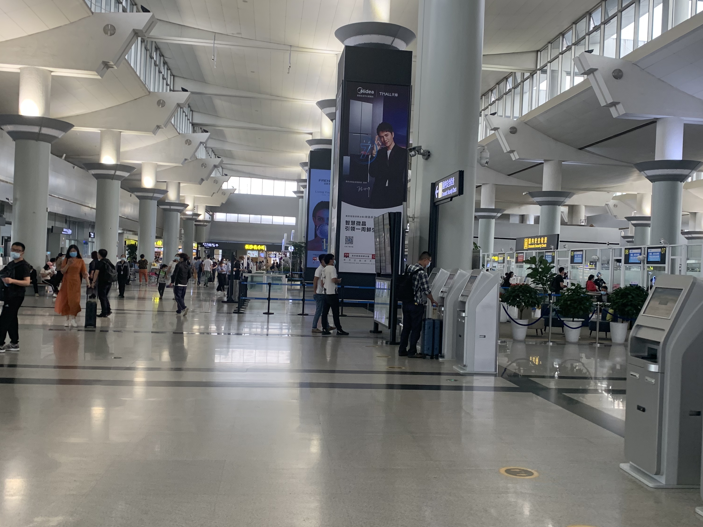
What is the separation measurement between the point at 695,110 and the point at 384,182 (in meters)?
11.6

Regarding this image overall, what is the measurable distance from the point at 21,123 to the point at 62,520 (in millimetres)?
18602

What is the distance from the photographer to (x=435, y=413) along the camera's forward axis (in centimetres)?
631

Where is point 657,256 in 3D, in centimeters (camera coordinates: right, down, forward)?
(882, -20, 1914)

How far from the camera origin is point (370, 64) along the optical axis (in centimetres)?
1528

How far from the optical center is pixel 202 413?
5.96 meters

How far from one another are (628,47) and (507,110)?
11.3m

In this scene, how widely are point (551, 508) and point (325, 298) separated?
985cm

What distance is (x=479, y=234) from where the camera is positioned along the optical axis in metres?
42.8

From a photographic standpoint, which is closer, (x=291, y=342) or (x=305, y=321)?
(x=291, y=342)

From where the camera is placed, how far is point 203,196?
2075 inches

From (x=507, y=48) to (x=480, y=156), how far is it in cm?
547

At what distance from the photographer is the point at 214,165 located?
4118cm

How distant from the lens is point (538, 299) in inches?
566

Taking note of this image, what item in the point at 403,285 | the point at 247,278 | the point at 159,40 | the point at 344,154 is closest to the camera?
the point at 403,285

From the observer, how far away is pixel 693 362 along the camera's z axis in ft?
13.7

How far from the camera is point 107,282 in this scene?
14.8 m

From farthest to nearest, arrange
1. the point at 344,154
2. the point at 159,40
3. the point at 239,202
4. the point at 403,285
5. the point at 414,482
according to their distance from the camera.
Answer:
the point at 239,202
the point at 159,40
the point at 344,154
the point at 403,285
the point at 414,482

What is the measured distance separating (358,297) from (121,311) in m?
6.09

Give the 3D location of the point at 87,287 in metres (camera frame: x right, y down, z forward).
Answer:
(-4.95, 0.45, 12.86)

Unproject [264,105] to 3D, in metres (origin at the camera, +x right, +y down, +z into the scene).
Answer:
(-5.05, -9.25, 39.74)

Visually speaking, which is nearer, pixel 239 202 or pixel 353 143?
pixel 353 143
